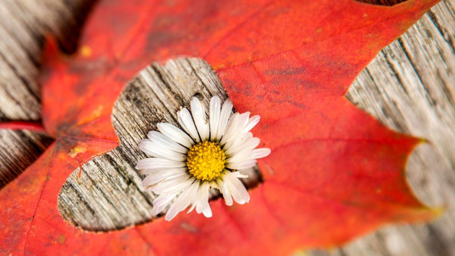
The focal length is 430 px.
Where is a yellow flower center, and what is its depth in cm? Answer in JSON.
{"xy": [206, 160], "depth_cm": 6.9}
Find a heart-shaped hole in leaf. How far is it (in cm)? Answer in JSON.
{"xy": [132, 123], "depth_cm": 7.1}
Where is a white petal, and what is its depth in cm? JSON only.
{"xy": [158, 163], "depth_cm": 7.0}
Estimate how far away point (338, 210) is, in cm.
6.9
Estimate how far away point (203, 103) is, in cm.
7.0
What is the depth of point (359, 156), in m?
0.067
